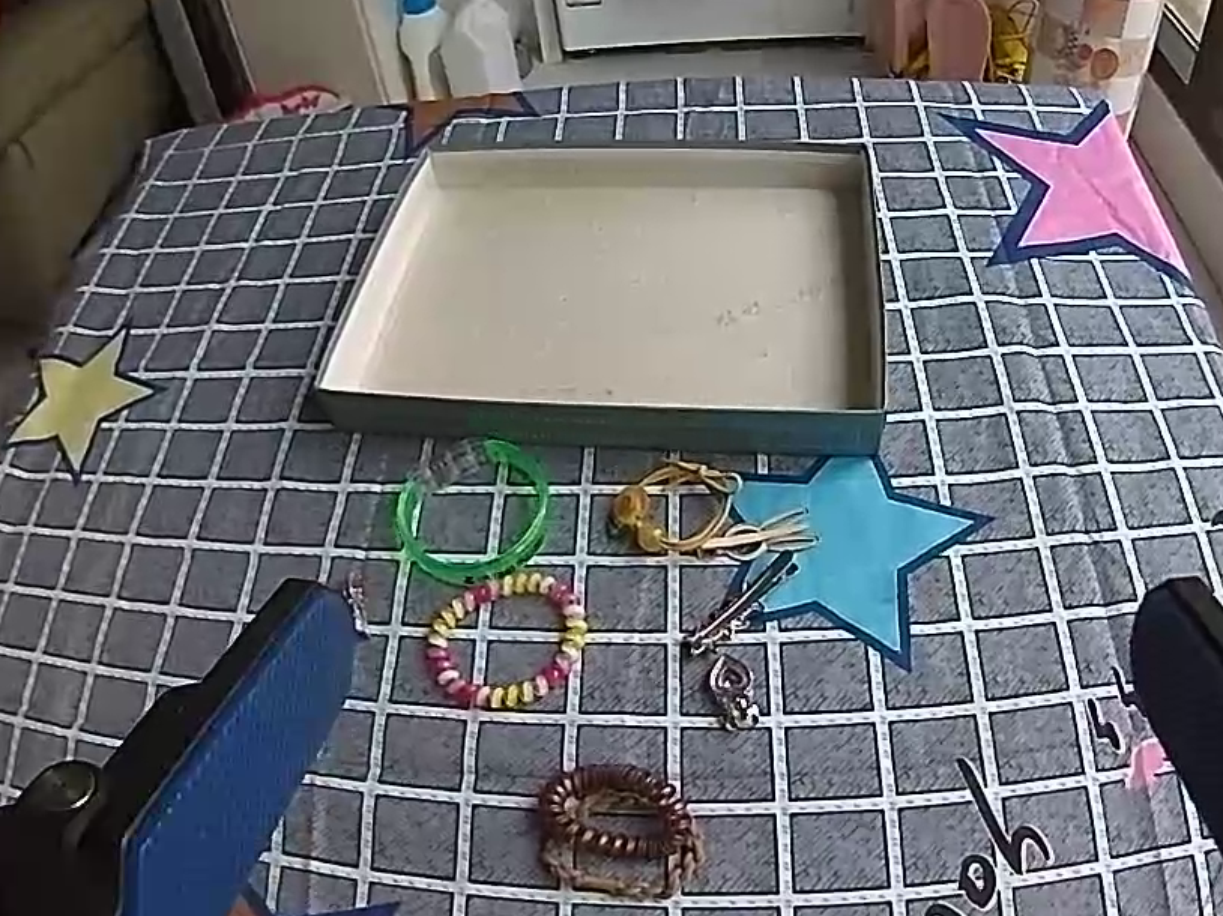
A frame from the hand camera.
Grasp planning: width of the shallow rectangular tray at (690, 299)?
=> The shallow rectangular tray at (690, 299): about 30.5 centimeters.
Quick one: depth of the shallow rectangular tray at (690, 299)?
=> About 52.3 centimeters from the camera.
